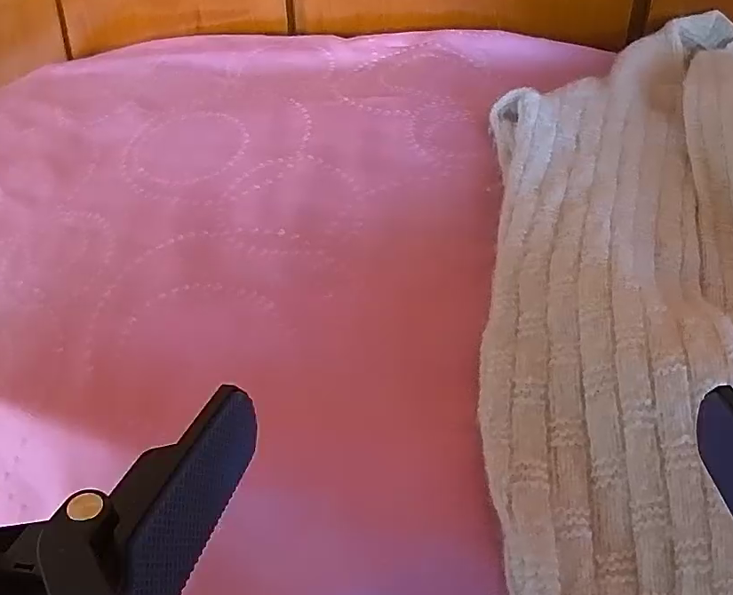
Query: How far apart, point to point, are the surface at column 486, row 421 and the surface at column 44, row 416 (centimeters)?
Result: 22.7 cm
Query: The surface at column 44, row 416 — depth (centimeters)?
Result: 25.6 cm
Query: the depth at the surface at column 432, row 416 (centimeters)?
Result: 24.5 cm
Query: Give me the depth of the surface at column 467, row 313. (in centimeters)
Result: 28.6 cm
Query: Given 11 cm, is the surface at column 486, row 421 nearer the camera than that? Return a boolean.
Result: False
Query: depth of the surface at column 593, row 62
(in centimeters)
Result: 51.8 cm
